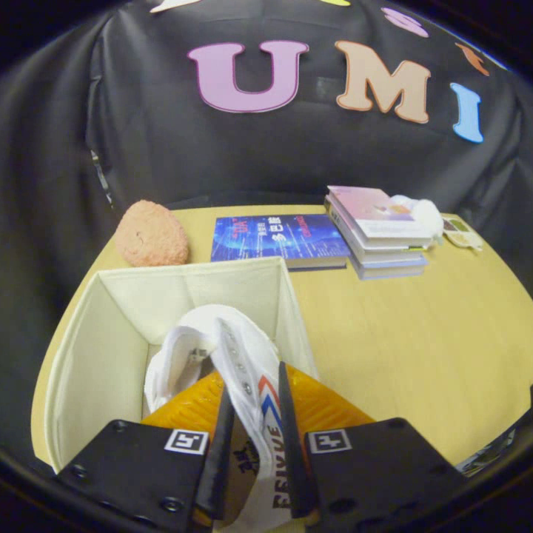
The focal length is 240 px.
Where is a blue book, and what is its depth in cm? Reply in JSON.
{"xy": [277, 239], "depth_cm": 46.8}
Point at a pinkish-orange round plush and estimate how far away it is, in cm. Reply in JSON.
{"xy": [152, 235], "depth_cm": 40.3}
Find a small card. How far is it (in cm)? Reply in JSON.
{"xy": [462, 235], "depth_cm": 54.7}
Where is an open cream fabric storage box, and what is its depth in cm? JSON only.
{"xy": [95, 355], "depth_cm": 18.1}
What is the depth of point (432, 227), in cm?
44.8
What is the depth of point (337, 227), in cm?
52.4
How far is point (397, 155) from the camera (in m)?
0.604
